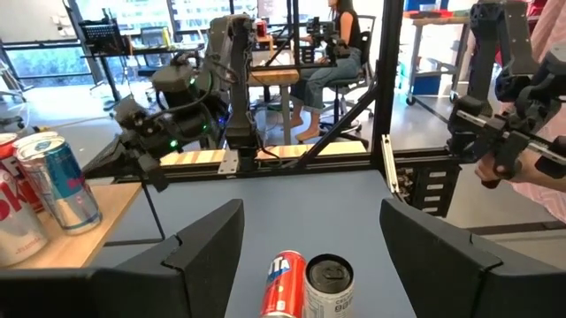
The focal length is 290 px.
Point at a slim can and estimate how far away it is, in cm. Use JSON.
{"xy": [48, 162], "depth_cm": 34.7}
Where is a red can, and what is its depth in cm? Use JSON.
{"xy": [284, 297], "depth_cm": 38.5}
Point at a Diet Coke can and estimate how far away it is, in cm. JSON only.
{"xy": [24, 239], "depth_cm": 35.0}
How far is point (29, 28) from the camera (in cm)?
332.7
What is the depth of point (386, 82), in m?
0.684
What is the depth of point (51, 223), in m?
0.404
